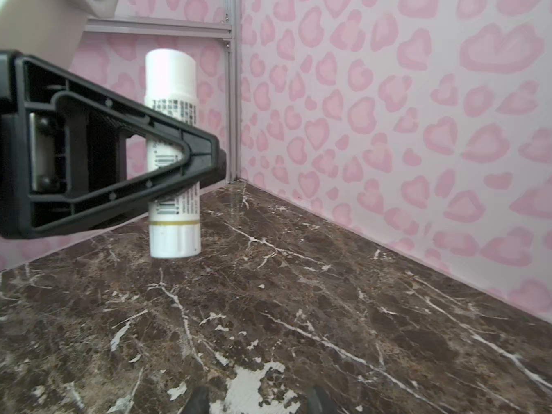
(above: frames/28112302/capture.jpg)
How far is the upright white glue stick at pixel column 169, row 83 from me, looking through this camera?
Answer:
12.6 centimetres
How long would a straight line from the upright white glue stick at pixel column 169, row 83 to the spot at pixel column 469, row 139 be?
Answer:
56.2 centimetres
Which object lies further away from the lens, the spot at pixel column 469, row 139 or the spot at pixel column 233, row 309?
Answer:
the spot at pixel column 469, row 139
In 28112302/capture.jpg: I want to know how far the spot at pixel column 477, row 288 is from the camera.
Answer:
57.4 centimetres
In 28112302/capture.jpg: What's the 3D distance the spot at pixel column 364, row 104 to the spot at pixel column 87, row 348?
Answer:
66.1 centimetres
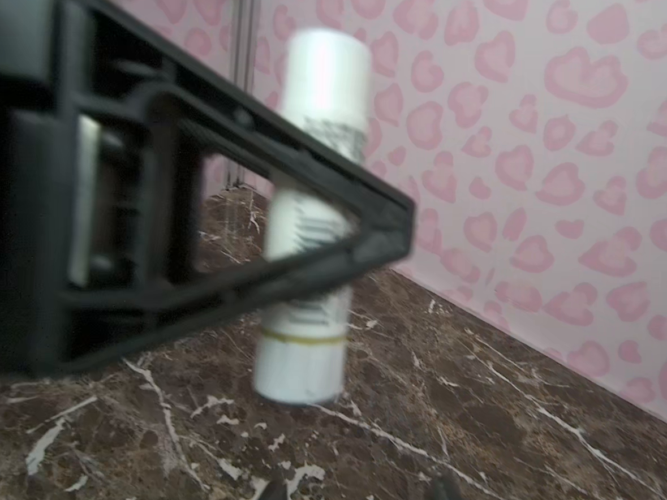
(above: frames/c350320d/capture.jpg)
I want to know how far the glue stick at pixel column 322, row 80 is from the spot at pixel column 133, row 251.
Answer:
5.8 centimetres
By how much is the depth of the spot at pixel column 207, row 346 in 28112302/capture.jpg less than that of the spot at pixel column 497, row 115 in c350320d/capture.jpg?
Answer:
17.7 centimetres
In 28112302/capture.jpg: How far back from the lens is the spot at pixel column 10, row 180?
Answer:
9.9 centimetres
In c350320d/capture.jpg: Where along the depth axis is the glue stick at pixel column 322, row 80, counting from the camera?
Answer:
9.8 centimetres
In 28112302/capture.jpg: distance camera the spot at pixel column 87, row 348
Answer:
37.1 centimetres
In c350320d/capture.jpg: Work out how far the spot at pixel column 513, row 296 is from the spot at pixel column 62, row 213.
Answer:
66.7 centimetres
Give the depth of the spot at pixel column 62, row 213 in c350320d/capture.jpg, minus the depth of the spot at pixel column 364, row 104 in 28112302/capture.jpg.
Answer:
-55.7 centimetres
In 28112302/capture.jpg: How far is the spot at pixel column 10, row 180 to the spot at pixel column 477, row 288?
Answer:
70.9 centimetres
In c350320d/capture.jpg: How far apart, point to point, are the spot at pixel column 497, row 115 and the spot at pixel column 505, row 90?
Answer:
3.5 centimetres
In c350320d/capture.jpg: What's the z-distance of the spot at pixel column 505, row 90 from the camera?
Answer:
55.3 centimetres
